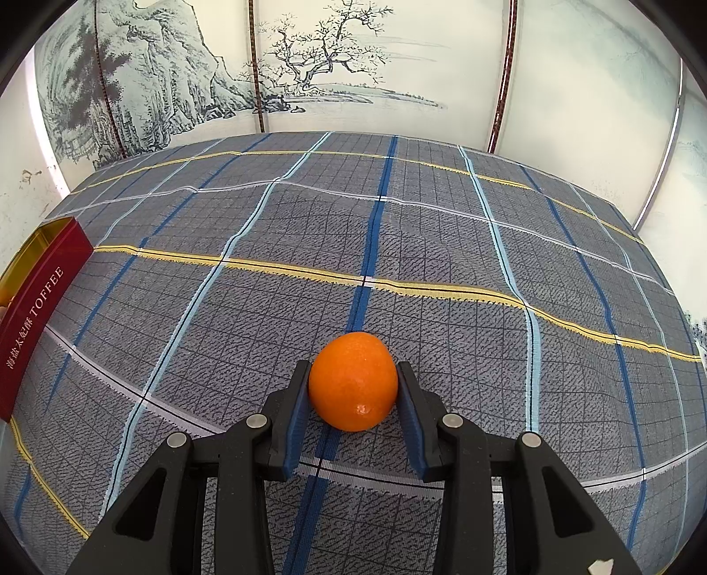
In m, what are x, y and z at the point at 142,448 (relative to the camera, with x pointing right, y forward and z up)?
(-0.109, 0.094, -0.077)

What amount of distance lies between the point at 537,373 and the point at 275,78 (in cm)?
62.9

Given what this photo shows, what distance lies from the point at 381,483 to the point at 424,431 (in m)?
0.045

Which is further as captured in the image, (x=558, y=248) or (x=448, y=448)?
(x=558, y=248)

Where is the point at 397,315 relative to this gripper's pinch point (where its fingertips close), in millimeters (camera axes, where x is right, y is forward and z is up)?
(24, 20, 28)

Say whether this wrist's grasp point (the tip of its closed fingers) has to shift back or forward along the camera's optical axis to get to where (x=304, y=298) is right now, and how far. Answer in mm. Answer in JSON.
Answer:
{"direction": "forward", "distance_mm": 29}

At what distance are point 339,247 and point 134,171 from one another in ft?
1.646

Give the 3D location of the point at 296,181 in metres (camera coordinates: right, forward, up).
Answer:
(-0.056, 0.255, 0.121)

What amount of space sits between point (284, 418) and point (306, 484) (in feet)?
0.144

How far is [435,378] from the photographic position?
125 millimetres

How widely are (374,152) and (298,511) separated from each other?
358 millimetres

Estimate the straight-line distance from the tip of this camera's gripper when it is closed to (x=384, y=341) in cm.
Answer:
2.4

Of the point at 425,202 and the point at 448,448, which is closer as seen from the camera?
the point at 448,448

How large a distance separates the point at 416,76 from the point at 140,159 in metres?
0.604

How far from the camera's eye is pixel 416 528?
80mm

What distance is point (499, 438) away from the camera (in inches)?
2.70

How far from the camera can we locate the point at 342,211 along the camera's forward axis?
215 mm

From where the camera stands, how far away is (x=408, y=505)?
8.8 centimetres

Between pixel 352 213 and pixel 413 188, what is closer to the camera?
pixel 352 213

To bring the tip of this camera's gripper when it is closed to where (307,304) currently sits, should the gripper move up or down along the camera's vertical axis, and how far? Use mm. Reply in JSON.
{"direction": "up", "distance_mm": 34}

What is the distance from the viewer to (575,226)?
0.229 meters

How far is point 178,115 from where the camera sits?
0.452 meters

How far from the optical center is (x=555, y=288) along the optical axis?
6.51 inches

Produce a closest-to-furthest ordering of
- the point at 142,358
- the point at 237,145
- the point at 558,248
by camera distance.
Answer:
1. the point at 142,358
2. the point at 558,248
3. the point at 237,145

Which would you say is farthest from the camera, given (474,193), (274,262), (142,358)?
(474,193)

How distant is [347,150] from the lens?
0.316m

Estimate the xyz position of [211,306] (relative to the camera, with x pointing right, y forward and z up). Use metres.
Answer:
(-0.087, 0.154, -0.004)
